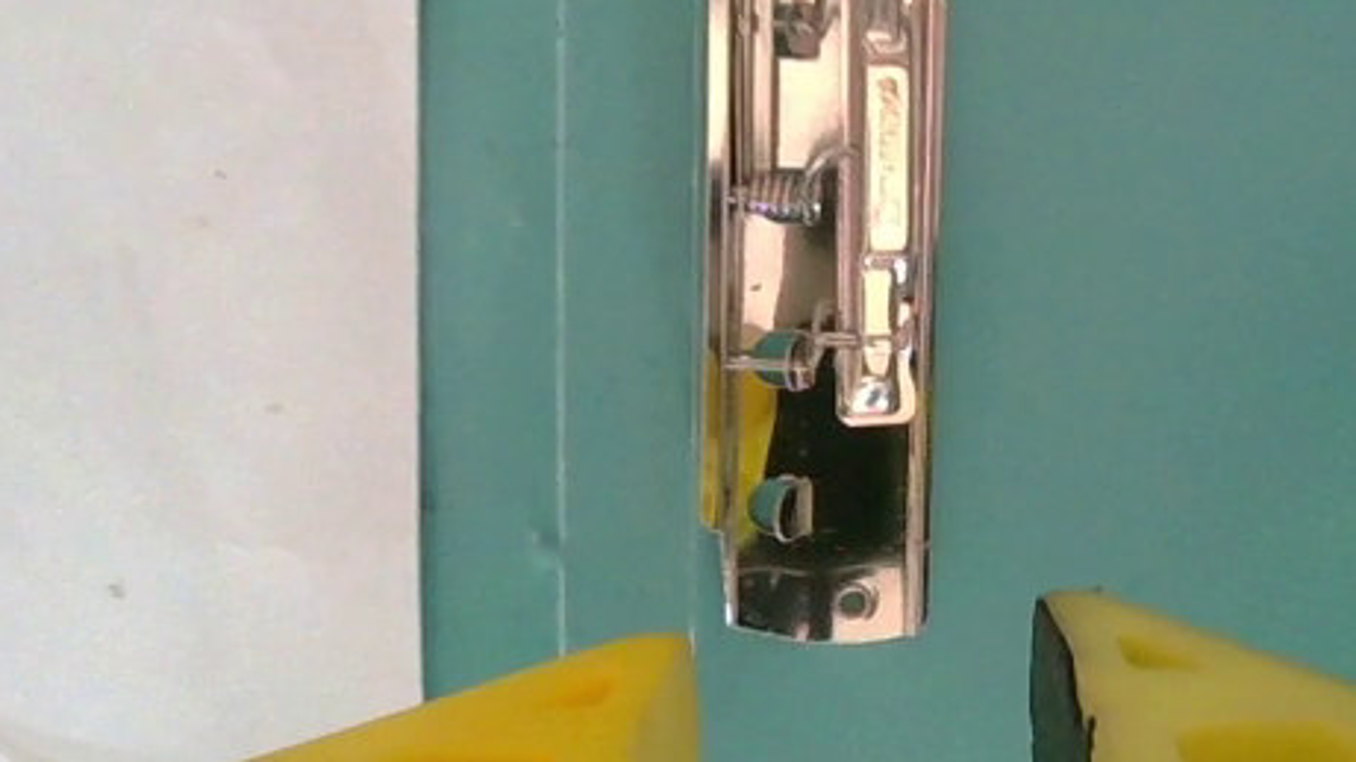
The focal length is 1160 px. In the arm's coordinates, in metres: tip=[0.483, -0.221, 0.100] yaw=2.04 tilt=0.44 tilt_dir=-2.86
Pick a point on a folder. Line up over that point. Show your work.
Folder: pixel (889, 154)
Going straight down, the gripper lands at: (824, 464)
Error right in the picture ≈ 0.010 m
Error up in the picture ≈ 0.043 m
Picture right, in the arm's axes = (cos(yaw), sin(yaw)) = (cos(2.04), sin(2.04)) = (-0.452, 0.892)
Picture up, in the arm's axes = (-sin(yaw), cos(yaw)) = (-0.892, -0.452)
Move = error right · picture right + error up · picture up = 0.010 · (-0.452, 0.892) + 0.043 · (-0.892, -0.452) = (-0.043, -0.011) m
New position = tip + move = (0.483, -0.221) + (-0.043, -0.011) = (0.440, -0.232) m
Length of the move = √((-0.043)² + (-0.011)²) = 0.044 m
Lined up to begin with (within 0.02 m)? 0.044 ≥ 0.02, so no
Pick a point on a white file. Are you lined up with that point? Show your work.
White file: pixel (157, 110)
Going straight down, the gripper lands at: (824, 464)
Error right in the picture ≈ -0.097 m
Error up in the picture ≈ 0.052 m
Picture right, in the arm's axes = (cos(yaw), sin(yaw)) = (cos(2.04), sin(2.04)) = (-0.452, 0.892)
Picture up, in the arm's axes = (-sin(yaw), cos(yaw)) = (-0.892, -0.452)
Move = error right · picture right + error up · picture up = -0.097 · (-0.452, 0.892) + 0.052 · (-0.892, -0.452) = (-0.003, -0.110) m
New position = tip + move = (0.483, -0.221) + (-0.003, -0.110) = (0.480, -0.331) m
Length of the move = √((-0.003)² + (-0.110)²) = 0.110 m
Lined up (within 0.02 m)? 0.110 ≥ 0.02, so no
